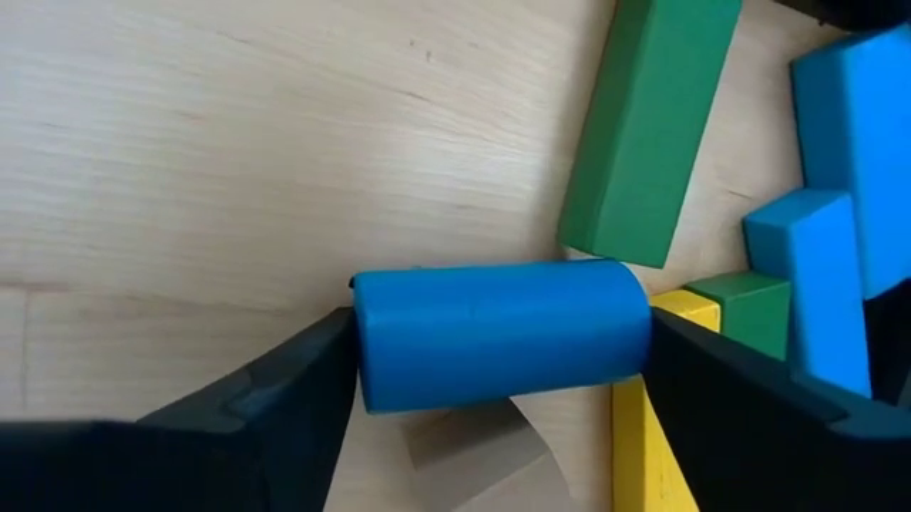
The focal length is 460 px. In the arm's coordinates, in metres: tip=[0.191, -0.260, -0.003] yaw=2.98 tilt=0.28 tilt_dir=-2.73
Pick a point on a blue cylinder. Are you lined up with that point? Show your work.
Blue cylinder: at (481, 333)
Going straight down, the gripper lands at: (497, 330)
Error right in the image ~ -0.009 m
Error up in the image ~ 0.007 m
Image right, in the arm's axes = (cos(yaw), sin(yaw)) = (cos(2.98), sin(2.98)) = (-0.987, 0.161)
Image up, in the arm's axes = (-sin(yaw), cos(yaw)) = (-0.161, -0.987)
Move = error right * image right + error up * image up = -0.009 * (-0.987, 0.161) + 0.007 * (-0.161, -0.987) = (0.008, -0.008) m
Target = tip + move = (0.191, -0.260) + (0.008, -0.008) = (0.199, -0.268) m
Length of the move = sqrt(0.008**2 + (-0.008)**2) = 0.011 m
Lined up (within 0.02 m)? 0.011 < 0.02, so yes
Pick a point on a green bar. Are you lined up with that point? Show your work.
Green bar: at (669, 40)
Going straight down, the gripper lands at: (497, 330)
Error right in the image ~ 0.037 m
Error up in the image ~ 0.065 m
Image right, in the arm's axes = (cos(yaw), sin(yaw)) = (cos(2.98), sin(2.98)) = (-0.987, 0.161)
Image up, in the arm's axes = (-sin(yaw), cos(yaw)) = (-0.161, -0.987)
Move = error right * image right + error up * image up = 0.037 * (-0.987, 0.161) + 0.065 * (-0.161, -0.987) = (-0.047, -0.058) m
Target = tip + move = (0.191, -0.260) + (-0.047, -0.058) = (0.144, -0.318) m
Length of the move = sqrt((-0.047)**2 + (-0.058)**2) = 0.075 m
Lined up (within 0.02 m)? 0.075 >= 0.02, so no
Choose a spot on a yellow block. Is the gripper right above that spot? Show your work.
Yellow block: at (649, 484)
Going straight down, the gripper lands at: (497, 330)
Error right in the image ~ 0.043 m
Error up in the image ~ -0.047 m
Image right, in the arm's axes = (cos(yaw), sin(yaw)) = (cos(2.98), sin(2.98)) = (-0.987, 0.161)
Image up, in the arm's axes = (-sin(yaw), cos(yaw)) = (-0.161, -0.987)
Move = error right * image right + error up * image up = 0.043 * (-0.987, 0.161) + (-0.047) * (-0.161, -0.987) = (-0.035, 0.053) m
Target = tip + move = (0.191, -0.260) + (-0.035, 0.053) = (0.156, -0.207) m
Length of the move = sqrt((-0.035)**2 + 0.053**2) = 0.064 m
Lined up (within 0.02 m)? 0.064 >= 0.02, so no
